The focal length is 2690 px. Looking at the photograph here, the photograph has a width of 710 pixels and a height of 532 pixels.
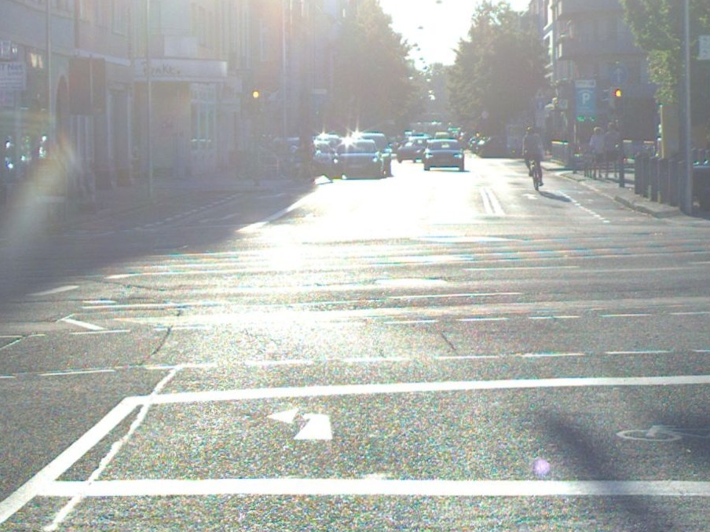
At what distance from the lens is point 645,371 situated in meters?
18.0

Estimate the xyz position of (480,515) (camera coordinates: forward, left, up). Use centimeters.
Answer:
(1120, -52, -103)

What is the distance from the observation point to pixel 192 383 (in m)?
17.1

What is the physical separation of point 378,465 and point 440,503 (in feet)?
4.21

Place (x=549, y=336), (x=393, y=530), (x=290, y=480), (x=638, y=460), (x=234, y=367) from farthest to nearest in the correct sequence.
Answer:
1. (x=549, y=336)
2. (x=234, y=367)
3. (x=638, y=460)
4. (x=290, y=480)
5. (x=393, y=530)

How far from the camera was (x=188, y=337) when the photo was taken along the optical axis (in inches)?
824

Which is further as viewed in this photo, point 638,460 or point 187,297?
point 187,297

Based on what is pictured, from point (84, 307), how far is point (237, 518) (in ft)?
46.2

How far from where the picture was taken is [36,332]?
21.9 m

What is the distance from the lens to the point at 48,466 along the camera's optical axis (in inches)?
514

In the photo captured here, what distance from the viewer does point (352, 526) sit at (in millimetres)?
10840

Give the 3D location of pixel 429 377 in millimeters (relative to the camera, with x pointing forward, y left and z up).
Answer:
(17447, -478, -717)

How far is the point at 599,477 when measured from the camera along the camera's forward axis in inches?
494

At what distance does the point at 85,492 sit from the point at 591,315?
12451mm

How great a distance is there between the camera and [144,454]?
13.5 metres

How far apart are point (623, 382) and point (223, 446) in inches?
165

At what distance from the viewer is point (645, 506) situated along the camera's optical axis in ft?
37.3

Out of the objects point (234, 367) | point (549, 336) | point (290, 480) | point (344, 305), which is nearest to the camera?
point (290, 480)

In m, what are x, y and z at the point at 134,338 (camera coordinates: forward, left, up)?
(20.94, 1.70, -0.56)

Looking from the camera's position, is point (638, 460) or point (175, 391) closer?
point (638, 460)

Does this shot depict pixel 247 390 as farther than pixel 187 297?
No

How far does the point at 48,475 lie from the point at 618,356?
7.52 meters

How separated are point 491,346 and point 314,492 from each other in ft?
27.6
